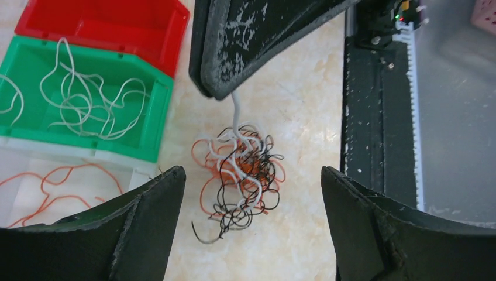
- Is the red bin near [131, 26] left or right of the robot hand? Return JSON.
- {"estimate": "left"}
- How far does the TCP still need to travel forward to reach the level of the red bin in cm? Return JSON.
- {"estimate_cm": 31.7}
